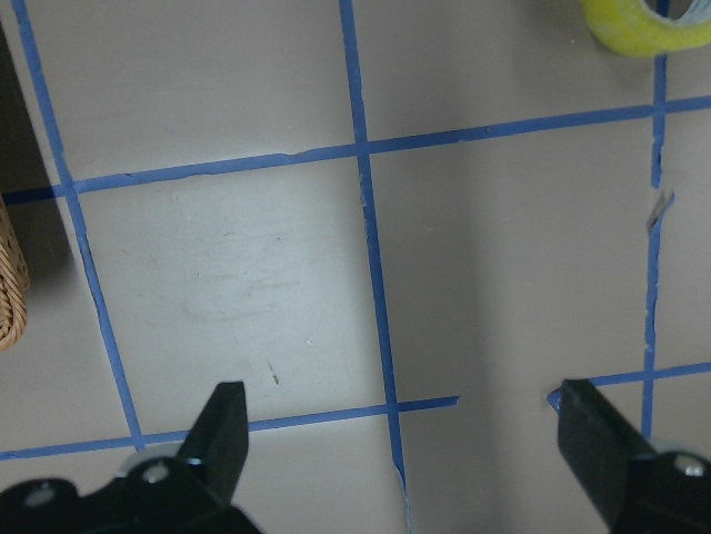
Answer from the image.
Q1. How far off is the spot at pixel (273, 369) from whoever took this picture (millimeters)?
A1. approx. 473 millimeters

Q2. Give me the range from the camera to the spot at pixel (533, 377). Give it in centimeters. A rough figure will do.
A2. approx. 48 centimeters

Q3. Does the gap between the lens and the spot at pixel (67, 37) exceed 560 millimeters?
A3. no

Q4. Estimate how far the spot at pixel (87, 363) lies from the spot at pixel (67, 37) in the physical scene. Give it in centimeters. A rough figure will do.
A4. approx. 27 centimeters

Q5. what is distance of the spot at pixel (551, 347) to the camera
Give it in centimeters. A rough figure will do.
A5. approx. 47 centimeters

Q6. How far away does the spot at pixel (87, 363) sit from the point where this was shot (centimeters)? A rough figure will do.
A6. approx. 47 centimeters

